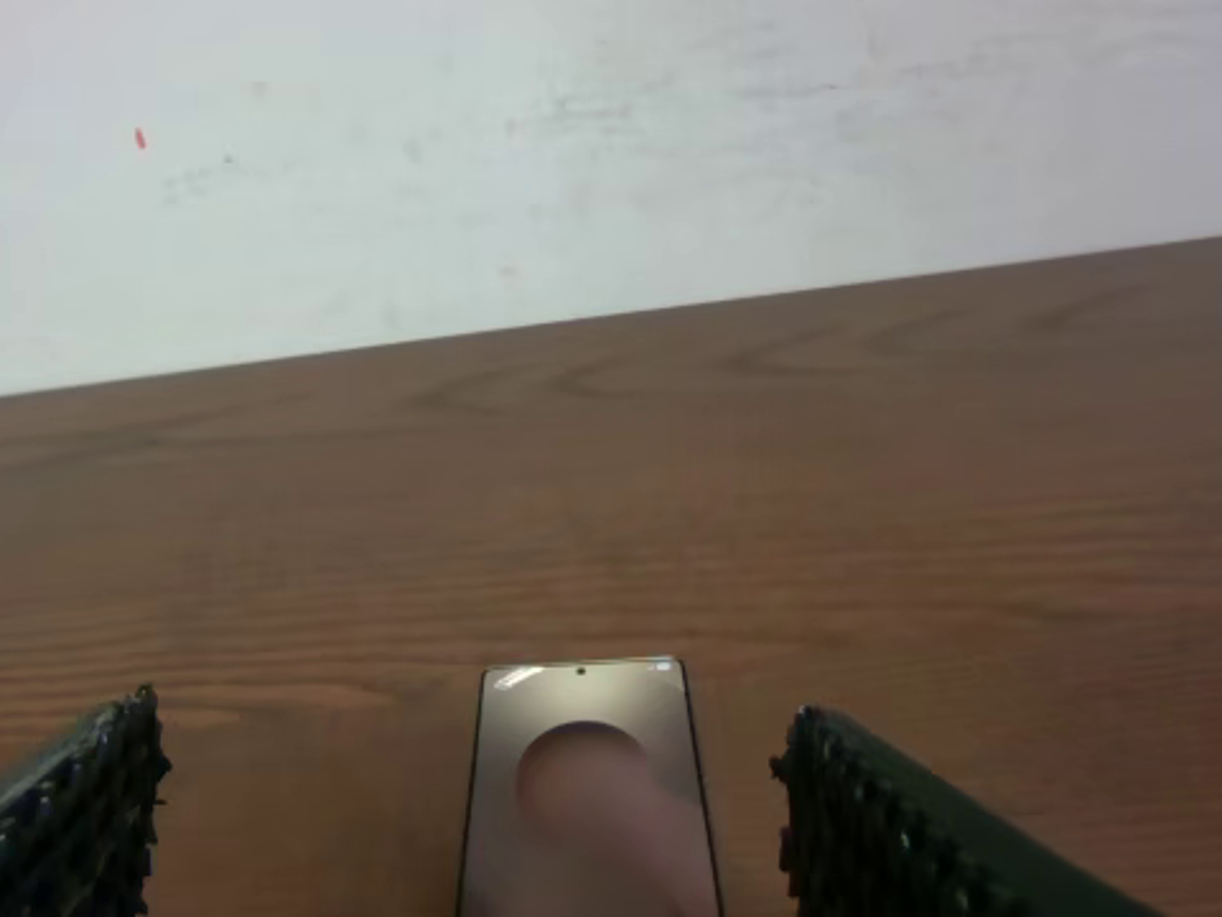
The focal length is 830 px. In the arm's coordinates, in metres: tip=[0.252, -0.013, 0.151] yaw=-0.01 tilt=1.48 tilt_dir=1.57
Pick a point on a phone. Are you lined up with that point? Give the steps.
Phone: pixel (589, 844)
Spot straight below the gripper: below the image
Error right in the image ≈ 0.013 m
Error up in the image ≈ 0.096 m
Image right, in the arm's axes = (cos(yaw), sin(yaw)) = (cos(-0.01), sin(-0.01)) = (1.000, -0.010)
Image up, in the arm's axes = (-sin(yaw), cos(yaw)) = (0.010, 1.000)
Move = error right × image right + error up × image up = 0.013 × (1.000, -0.010) + 0.096 × (0.010, 1.000) = (0.014, 0.096) m
Target = tip + move = (0.252, -0.013) + (0.014, 0.096) = (0.266, 0.083) m
Length of the move = √(0.014² + 0.096²) = 0.097 m
Lined up (within 0.02 m)? 0.097 ≥ 0.02, so no
